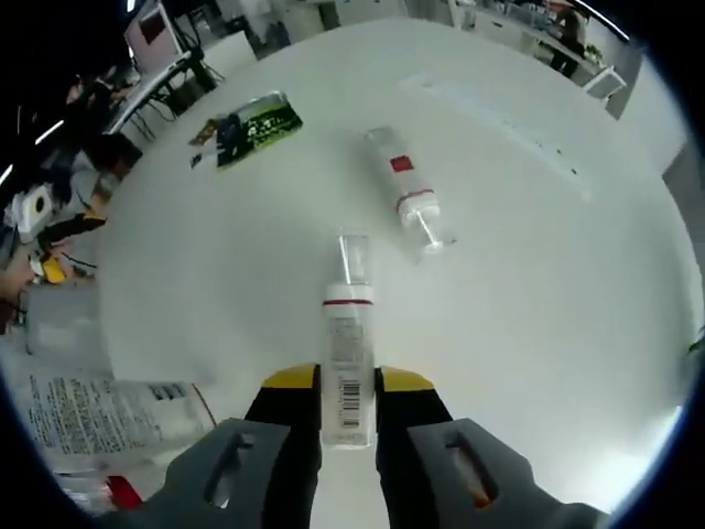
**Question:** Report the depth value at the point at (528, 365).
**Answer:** 121 millimeters.

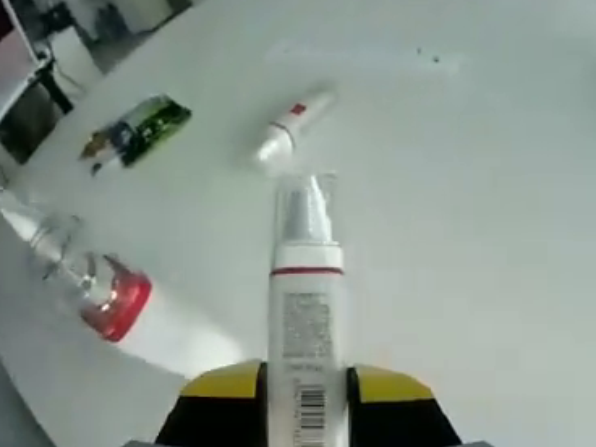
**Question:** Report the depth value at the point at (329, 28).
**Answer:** 508 millimeters.

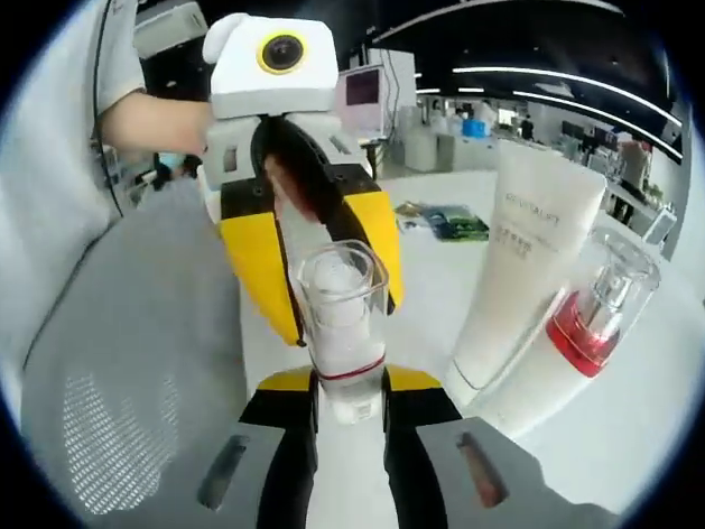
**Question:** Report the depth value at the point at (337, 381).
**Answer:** 93 millimeters.

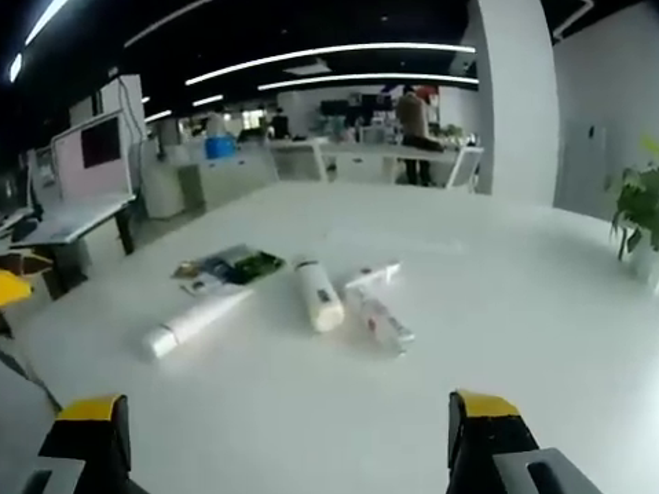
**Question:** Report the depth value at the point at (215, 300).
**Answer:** 391 millimeters.

